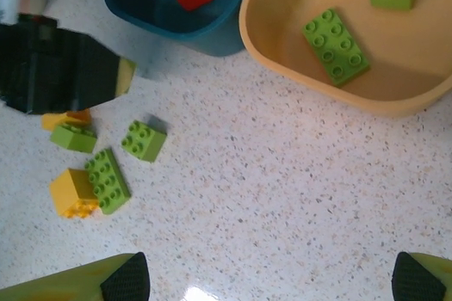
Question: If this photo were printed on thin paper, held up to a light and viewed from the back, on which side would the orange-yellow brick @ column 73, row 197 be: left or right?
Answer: right

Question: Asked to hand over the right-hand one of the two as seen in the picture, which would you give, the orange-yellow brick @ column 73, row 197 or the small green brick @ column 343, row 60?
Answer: the small green brick

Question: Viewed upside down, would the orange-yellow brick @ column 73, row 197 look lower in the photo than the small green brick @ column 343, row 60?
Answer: no

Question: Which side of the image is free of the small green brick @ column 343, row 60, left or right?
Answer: left

